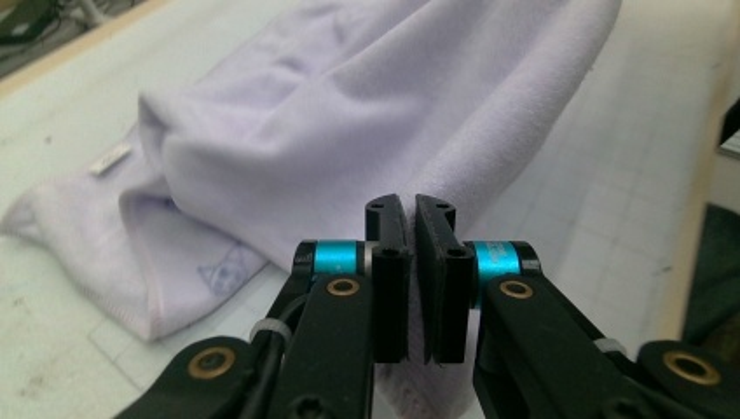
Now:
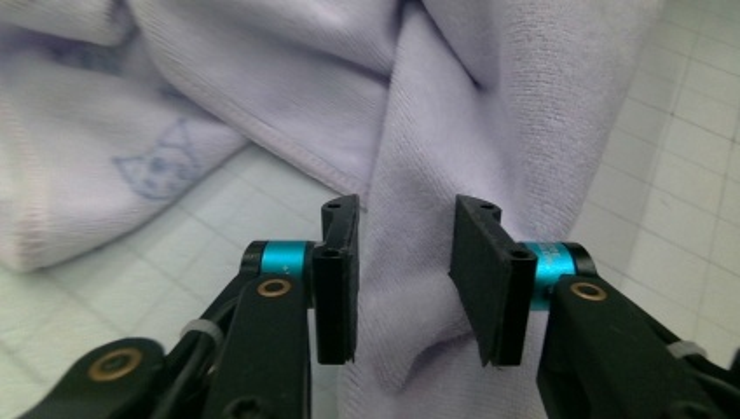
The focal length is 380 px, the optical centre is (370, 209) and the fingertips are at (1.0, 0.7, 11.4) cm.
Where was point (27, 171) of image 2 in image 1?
[149, 276]
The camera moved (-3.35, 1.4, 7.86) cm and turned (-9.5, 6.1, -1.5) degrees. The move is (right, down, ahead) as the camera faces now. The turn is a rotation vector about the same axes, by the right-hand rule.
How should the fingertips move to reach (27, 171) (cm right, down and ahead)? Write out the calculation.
Same point in image 1: (149, 276)
Lens distortion: small
Corrected for the turn = (149, 276) rotated by (9.5, -6.1, 1.5) degrees = (94, 208)
Shift in x = 94 − 27 = 67 px
Pixels from centre = 94 − 370 = -276 px
Depth = (focal length × move right − pixels from centre × move ahead) / shift = (380 × (-3.35) − (-276) × 7.86) / 67 = (-1273 − (-2169.36)) / 67 = 896.36 / 67 = 13.4 cm
Right of the camera = (x − centre x) × depth / focal length = (27 − 370) × 13.4 / 380 = -12.1 cm
Down from the camera = (y − centre y) × depth / focal length = (171 − 209) × 13.4 / 380 = -1.3 cm
Offset = (right, down, depth) − fingertips = (-12.1, -1.3, 13.4) − (1.0, 0.7, 11.4) = (-13.1, -2.0, 2.0) cm
Would the fingertips close on that exact spot? no
